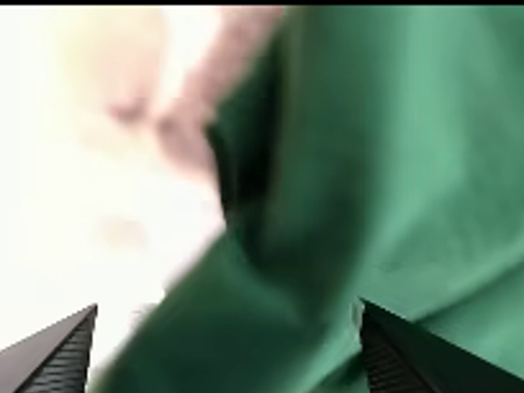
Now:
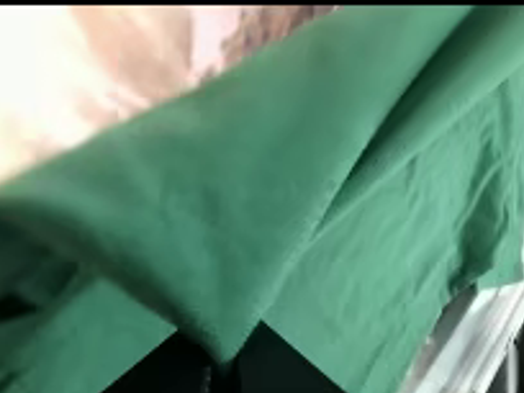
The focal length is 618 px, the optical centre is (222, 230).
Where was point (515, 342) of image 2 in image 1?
out of view
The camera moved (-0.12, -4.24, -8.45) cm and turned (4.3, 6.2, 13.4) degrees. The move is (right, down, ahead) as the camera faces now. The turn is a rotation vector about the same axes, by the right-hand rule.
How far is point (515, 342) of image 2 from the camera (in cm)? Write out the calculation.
Match in image 1: out of view, so can't triangulate
Depth by eye ≈ 71.5 cm
